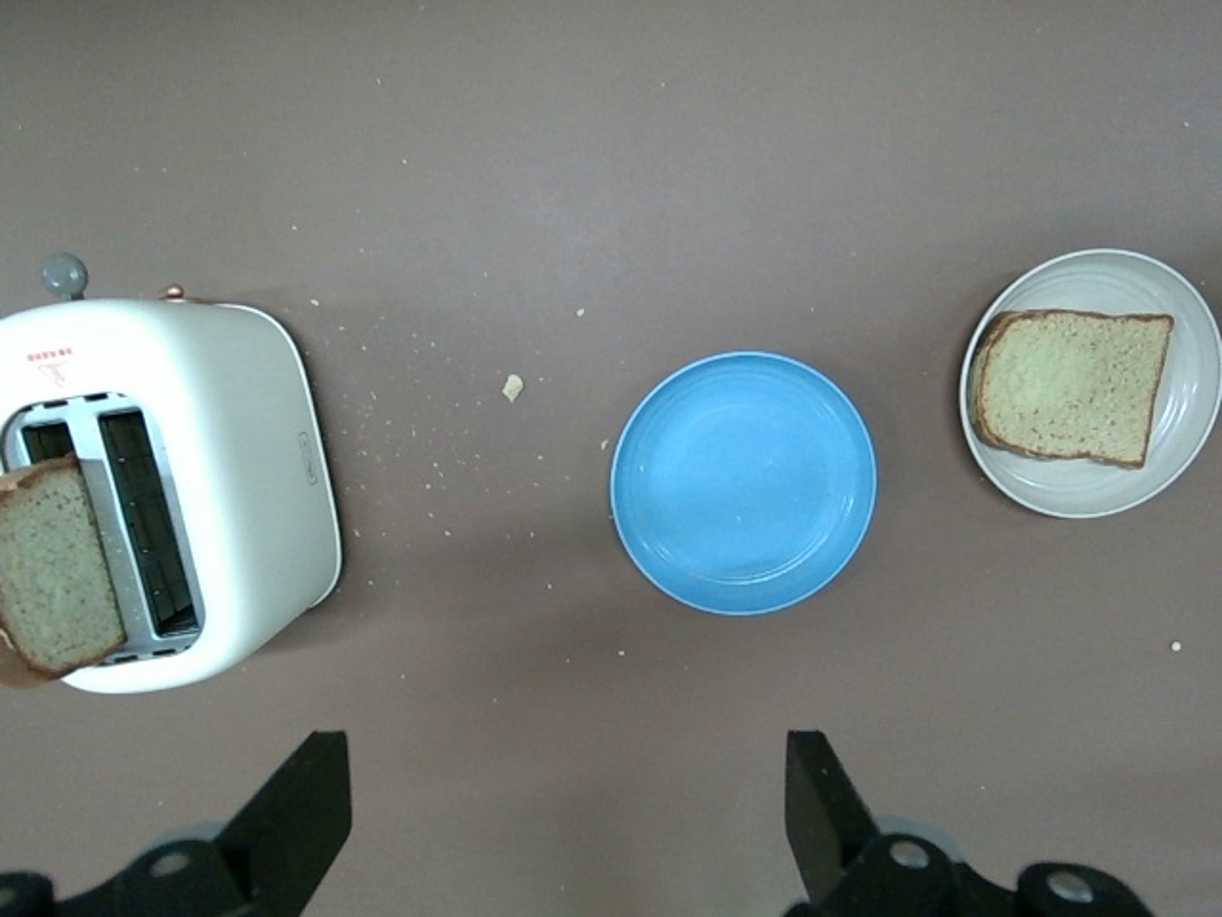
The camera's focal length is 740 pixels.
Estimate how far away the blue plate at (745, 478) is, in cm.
55.8
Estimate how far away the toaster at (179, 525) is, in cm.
41.1
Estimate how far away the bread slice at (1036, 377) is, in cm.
56.4
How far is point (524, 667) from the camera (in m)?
0.594
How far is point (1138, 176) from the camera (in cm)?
54.5
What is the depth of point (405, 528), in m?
0.574
